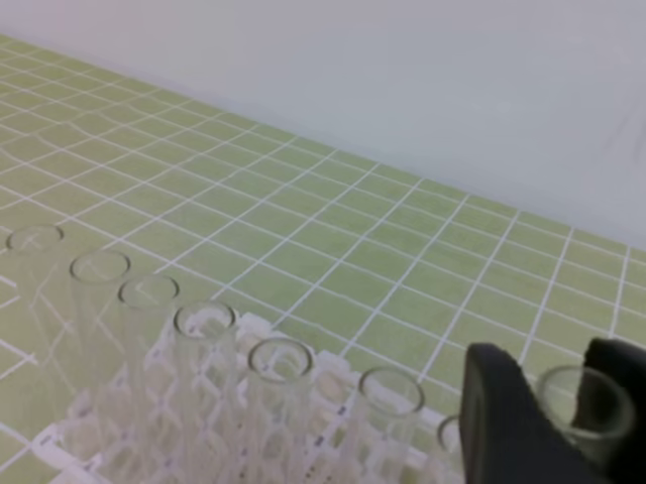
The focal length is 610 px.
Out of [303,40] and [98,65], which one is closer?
[303,40]

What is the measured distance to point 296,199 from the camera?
1.737ft

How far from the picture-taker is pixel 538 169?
550mm

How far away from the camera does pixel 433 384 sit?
1.171 feet

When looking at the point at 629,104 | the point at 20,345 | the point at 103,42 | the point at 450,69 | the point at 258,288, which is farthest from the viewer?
the point at 103,42

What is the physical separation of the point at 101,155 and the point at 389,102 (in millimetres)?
270

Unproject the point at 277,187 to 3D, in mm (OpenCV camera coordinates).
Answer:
(-31, -64, 543)

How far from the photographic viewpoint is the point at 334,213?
517 millimetres

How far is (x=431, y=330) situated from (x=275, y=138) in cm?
31.2

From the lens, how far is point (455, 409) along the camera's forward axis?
0.34 m

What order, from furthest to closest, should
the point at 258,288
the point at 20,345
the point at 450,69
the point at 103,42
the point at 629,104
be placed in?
the point at 103,42 → the point at 450,69 → the point at 629,104 → the point at 258,288 → the point at 20,345

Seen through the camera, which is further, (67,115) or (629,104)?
(67,115)

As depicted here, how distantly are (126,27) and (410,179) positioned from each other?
0.37 meters

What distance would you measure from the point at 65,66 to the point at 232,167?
31.1 centimetres

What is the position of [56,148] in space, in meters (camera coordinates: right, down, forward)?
(-0.226, -0.098, 0.546)

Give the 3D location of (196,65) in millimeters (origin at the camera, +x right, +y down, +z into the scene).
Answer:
(-127, -213, 676)

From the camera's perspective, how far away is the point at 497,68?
0.53m

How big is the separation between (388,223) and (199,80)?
1.000 ft

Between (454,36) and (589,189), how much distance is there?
0.18 metres

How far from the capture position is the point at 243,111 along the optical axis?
0.67m

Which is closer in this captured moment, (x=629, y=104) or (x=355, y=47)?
(x=629, y=104)

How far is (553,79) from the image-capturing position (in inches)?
20.03

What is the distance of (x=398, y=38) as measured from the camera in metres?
0.55
